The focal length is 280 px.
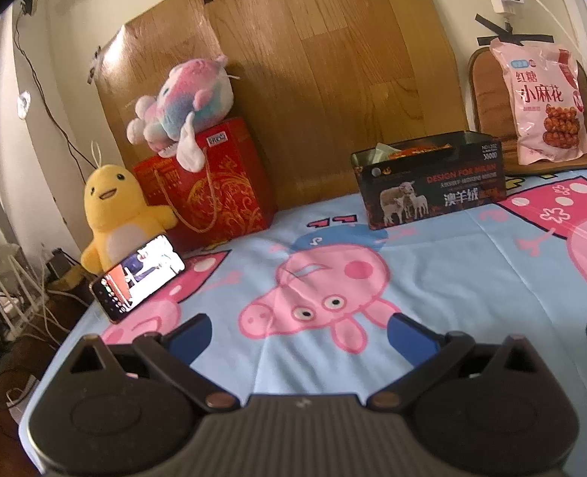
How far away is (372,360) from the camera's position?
0.177 meters

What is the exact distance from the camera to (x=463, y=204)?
302mm

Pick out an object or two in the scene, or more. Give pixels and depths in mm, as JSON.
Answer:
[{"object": "yellow plush toy", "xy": [112, 214], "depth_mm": 364}, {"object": "red gift bag", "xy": [217, 188], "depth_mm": 444}, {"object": "cartoon-pig bedsheet", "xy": [428, 256], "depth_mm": 253}, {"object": "wooden headboard", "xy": [315, 87], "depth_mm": 444}]

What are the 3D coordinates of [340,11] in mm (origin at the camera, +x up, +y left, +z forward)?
(392, -75, 360)

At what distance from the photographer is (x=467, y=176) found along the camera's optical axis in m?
0.286

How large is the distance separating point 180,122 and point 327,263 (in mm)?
298

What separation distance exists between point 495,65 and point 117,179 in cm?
68.3

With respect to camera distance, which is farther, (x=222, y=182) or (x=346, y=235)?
(x=222, y=182)

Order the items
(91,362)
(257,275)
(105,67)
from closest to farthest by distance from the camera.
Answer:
(91,362) < (257,275) < (105,67)

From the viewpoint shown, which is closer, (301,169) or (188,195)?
(188,195)

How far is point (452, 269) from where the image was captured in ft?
0.734

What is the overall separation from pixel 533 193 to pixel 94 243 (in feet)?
2.196

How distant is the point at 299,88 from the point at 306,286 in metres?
0.358

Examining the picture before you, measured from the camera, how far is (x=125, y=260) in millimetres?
379

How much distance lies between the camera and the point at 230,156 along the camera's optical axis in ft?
1.371

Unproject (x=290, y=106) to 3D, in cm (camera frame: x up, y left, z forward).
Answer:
(23.9, 0.6, 47.0)

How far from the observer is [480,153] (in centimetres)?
27.0

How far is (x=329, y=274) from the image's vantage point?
28.7cm
